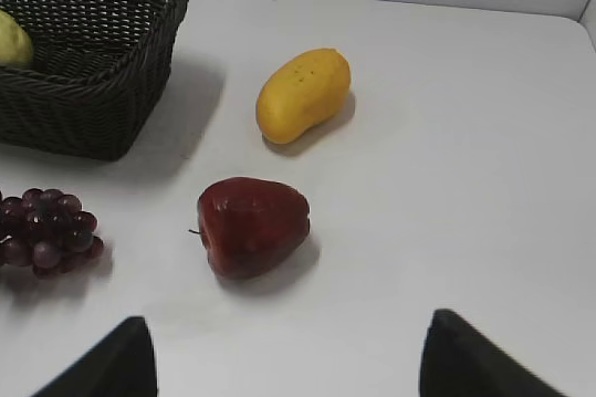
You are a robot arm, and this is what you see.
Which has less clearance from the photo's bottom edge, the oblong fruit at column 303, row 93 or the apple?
The apple.
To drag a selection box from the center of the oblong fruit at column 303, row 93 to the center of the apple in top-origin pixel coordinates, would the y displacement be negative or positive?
Positive.
